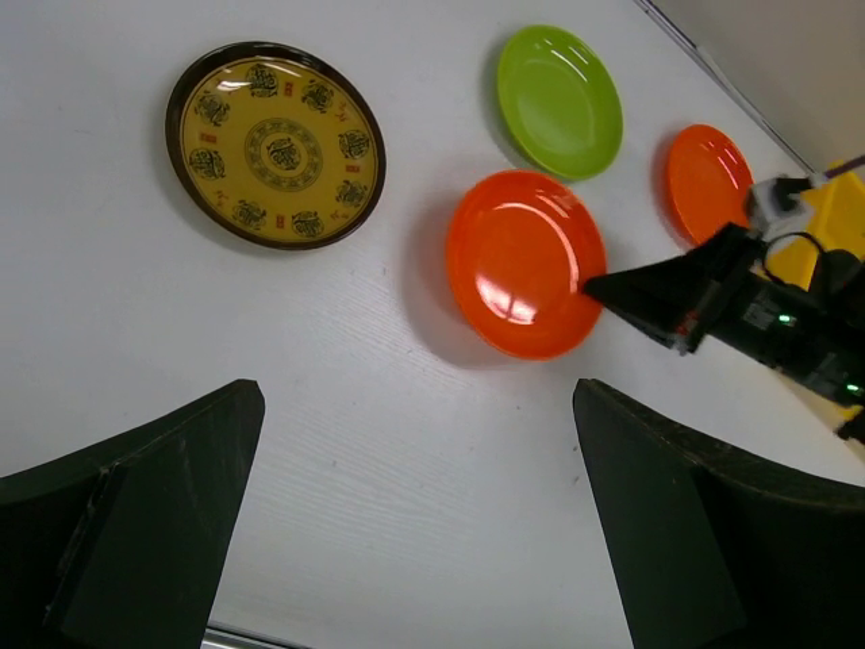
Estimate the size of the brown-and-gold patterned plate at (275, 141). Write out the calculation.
Real span ≈ 15.0 cm
Edge pixels: (172, 94), (378, 197)
Span in pixels = √((378 - 172)² + (197 - 94)²) = 230 px
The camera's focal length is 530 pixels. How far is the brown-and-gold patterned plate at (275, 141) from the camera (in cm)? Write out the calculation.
Depth = focal length · real span / span in pixels = 530 · 15.0 / 230 = 34.6 cm
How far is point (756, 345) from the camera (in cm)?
37.9
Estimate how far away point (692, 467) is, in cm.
8.4
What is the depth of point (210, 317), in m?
0.346
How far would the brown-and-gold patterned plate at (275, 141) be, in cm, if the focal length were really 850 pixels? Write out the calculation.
Depth = focal length · real span / span in pixels = 850 · 15.0 / 230 = 55.4 cm
